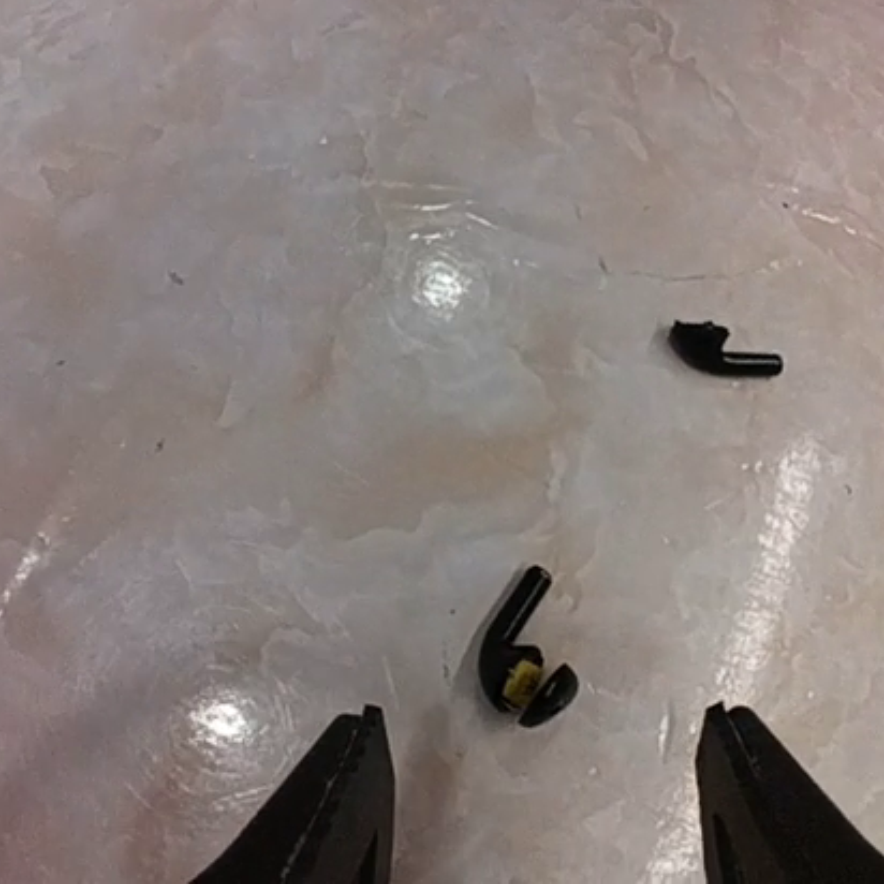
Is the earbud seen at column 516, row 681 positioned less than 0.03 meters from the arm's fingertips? No.
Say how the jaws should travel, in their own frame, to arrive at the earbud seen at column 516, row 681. Left by 0.5 centimeters; down by 3.5 centimeters; forward by 4.2 centimeters.
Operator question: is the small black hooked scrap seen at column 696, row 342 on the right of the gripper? Yes.
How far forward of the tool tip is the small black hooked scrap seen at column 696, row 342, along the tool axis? Around 11.6 centimeters.
